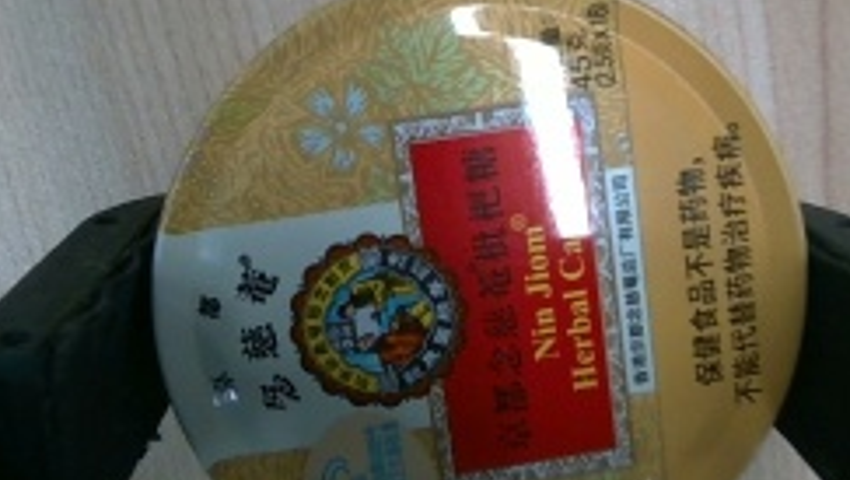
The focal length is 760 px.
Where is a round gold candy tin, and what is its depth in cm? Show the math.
Location: (480, 264)
Opposite edges: (155, 285), (802, 285)
Span in the image = 802 − 155 = 647 px
Actual span ≈ 6.4 cm
Distance from the camera = focal length × actual span / span in the image = 760 × 6.4 / 647 = 7.5 cm
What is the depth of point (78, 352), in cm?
6.7
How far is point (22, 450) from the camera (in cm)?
6.4
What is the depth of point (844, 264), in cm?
7.6
